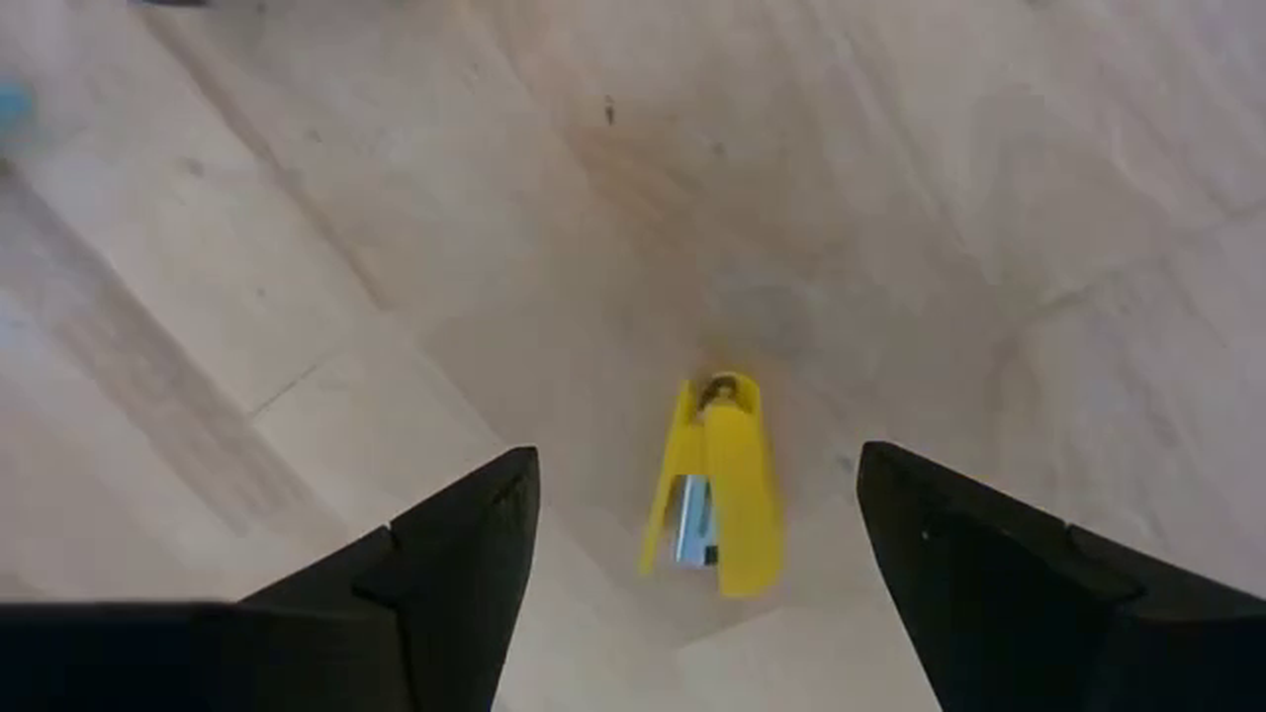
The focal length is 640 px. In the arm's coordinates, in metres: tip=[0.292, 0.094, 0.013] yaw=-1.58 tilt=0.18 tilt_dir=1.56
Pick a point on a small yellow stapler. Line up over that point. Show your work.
Small yellow stapler: pixel (717, 485)
Spot straight below the gripper: (698, 466)
Offset right in the picture ~ 0.004 m
Offset up in the picture ~ -0.003 m
Picture right, in the arm's axes = (cos(yaw), sin(yaw)) = (cos(-1.58), sin(-1.58)) = (-0.009, -1.000)
Picture up, in the arm's axes = (-sin(yaw), cos(yaw)) = (1.000, -0.009)
Move = offset right * picture right + offset up * picture up = 0.004 * (-0.009, -1.000) + (-0.003) * (1.000, -0.009) = (-0.003, -0.004) m
Target = tip + move = (0.292, 0.094) + (-0.003, -0.004) = (0.289, 0.090) m
Distance to move = sqrt((-0.003)**2 + (-0.004)**2) = 0.005 m
Lined up already (within 0.02 m)? 0.005 < 0.02, so yes
